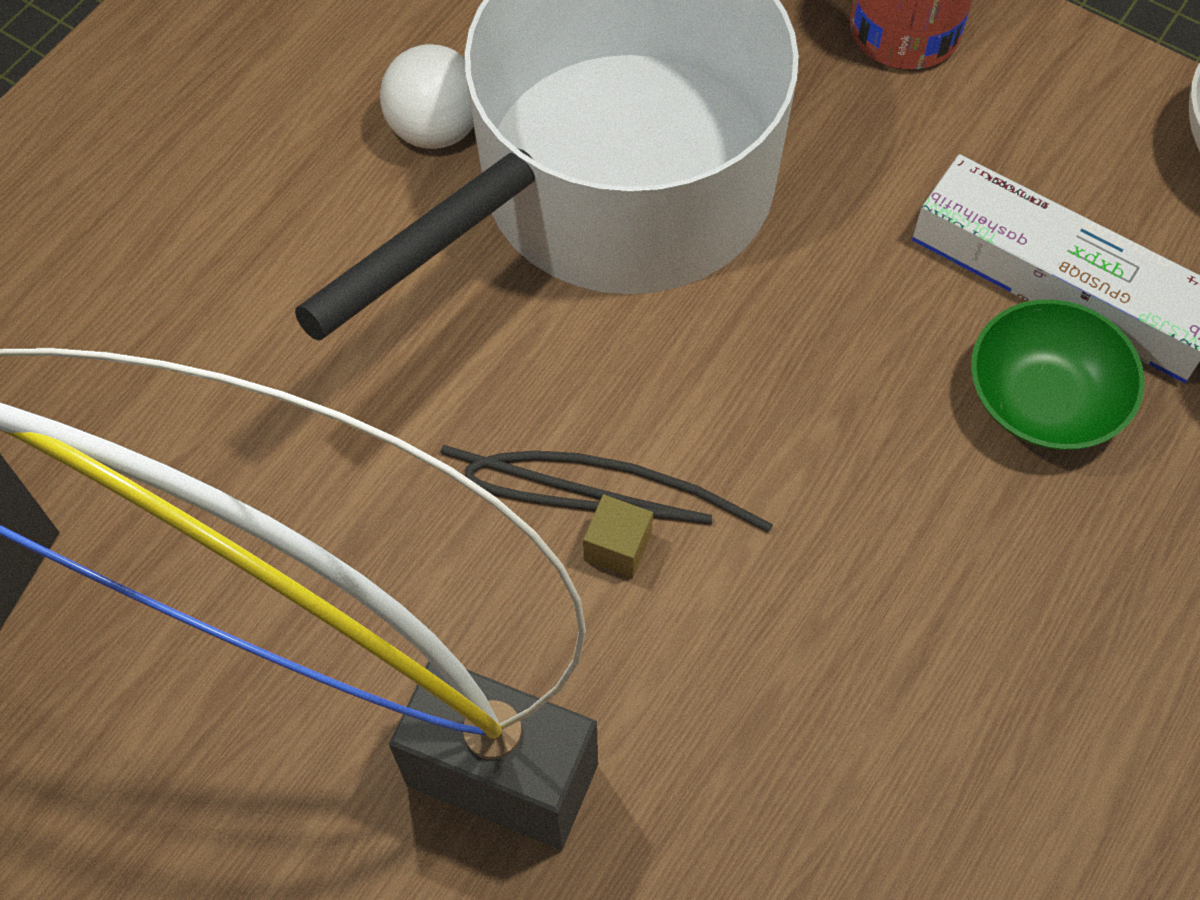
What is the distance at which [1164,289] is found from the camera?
983 mm

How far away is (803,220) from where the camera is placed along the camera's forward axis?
105.4 cm

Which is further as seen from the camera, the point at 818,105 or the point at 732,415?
the point at 818,105

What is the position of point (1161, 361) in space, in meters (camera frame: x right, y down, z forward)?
(0.345, -0.054, 0.993)

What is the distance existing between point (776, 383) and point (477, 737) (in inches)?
12.44

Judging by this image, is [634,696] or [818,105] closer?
[634,696]

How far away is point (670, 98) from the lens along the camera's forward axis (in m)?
1.095

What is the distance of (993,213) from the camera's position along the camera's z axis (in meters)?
1.009

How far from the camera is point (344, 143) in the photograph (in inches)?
42.71

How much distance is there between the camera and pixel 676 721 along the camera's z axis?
90.3cm

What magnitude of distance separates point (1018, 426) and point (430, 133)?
0.413 m

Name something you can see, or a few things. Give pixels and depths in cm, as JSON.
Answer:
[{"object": "bowl", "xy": [1057, 374], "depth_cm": 99.6}, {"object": "ball", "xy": [427, 96], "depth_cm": 102.7}]

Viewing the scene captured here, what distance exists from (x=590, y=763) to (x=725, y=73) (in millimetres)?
489

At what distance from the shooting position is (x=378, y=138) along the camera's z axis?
3.564ft

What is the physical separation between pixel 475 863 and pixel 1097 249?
1.721 feet

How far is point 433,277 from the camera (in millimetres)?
1036

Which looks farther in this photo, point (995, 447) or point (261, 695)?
point (995, 447)

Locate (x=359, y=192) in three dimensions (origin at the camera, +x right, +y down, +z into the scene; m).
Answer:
(-0.159, -0.170, 1.067)
